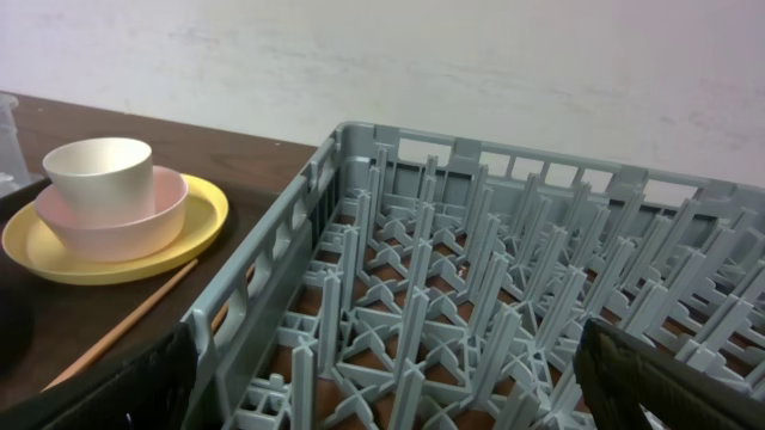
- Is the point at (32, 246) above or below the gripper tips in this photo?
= above
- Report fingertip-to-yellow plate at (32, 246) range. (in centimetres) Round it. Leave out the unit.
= 39
